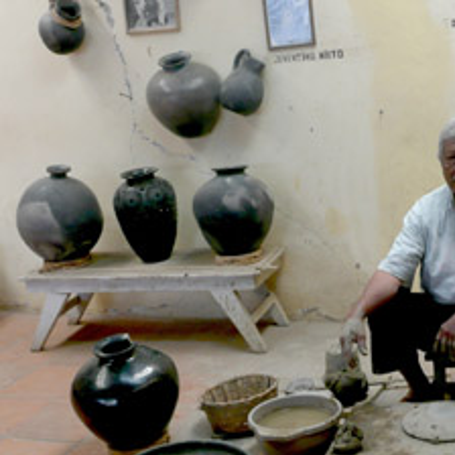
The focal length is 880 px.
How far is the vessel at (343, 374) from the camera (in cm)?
302.2
